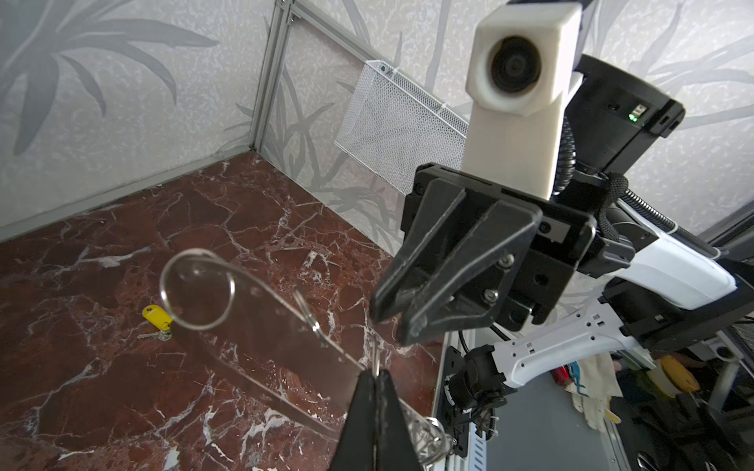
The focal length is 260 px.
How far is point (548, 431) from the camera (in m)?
0.63
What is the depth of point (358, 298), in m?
0.61
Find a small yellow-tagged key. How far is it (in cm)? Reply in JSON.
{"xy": [153, 313], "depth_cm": 40.4}
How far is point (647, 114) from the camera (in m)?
0.17
